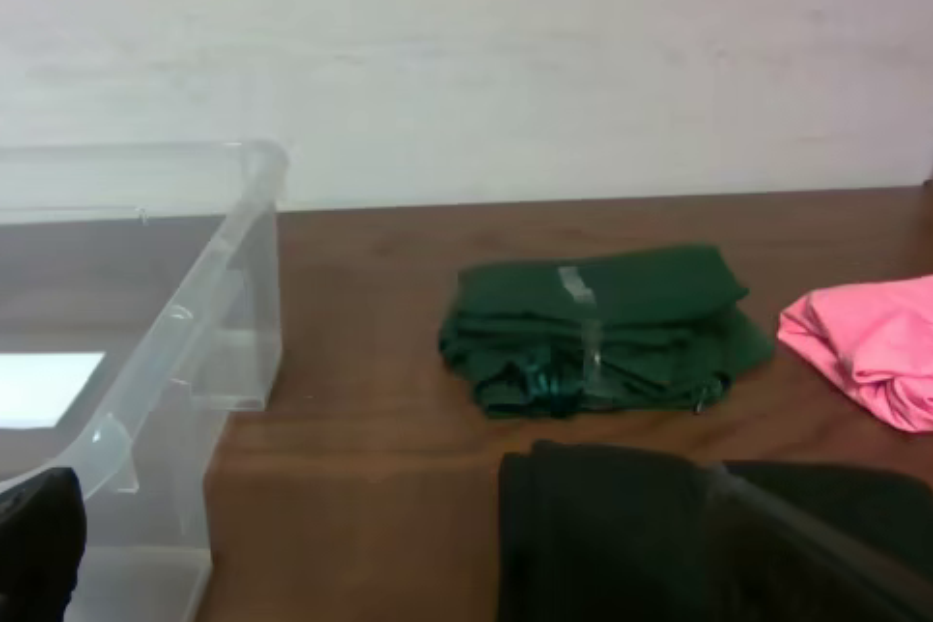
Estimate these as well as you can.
### Which way should the end effector shift to line up with the pink-orange cloth at pixel 908,340, left or right?
Right

### The dark cloth at pixel 603,574: offset from the fingertips, in the hand frame, in centimeters?
Right: 8.0 centimetres, down: 12.3 centimetres and forward: 9.8 centimetres

### Before grasping the green garment at pixel 609,333, does the gripper need to go left? Write 1 for yes and 0 for no.
0

### Tell me the along-axis distance from the gripper's tips to the pink-orange cloth at pixel 908,340. [centimeters]
22.6 centimetres

### tcp to the green garment at pixel 609,333 along the approach axis, how far
[centimeters]
23.4 centimetres

